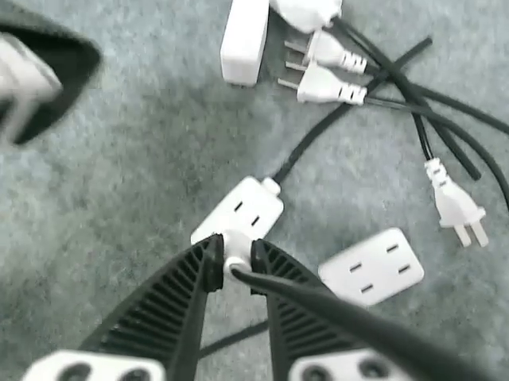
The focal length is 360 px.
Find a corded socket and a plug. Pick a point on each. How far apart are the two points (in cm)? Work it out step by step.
Corded socket: at (380, 266), depth ≈ 18.8 cm
Plug: at (460, 212), depth ≈ 19.5 cm
Difference across the image ≈ 5.3 cm
Depth difference = 19.5 - 18.8 = 0.7 cm
Straight-line distance = sqrt(difference across the image^2 + depth difference^2) = sqrt(5.3^2 + 0.7^2) = 5.3 cm
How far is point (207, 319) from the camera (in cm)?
20.1
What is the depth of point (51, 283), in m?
0.20
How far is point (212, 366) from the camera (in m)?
0.20
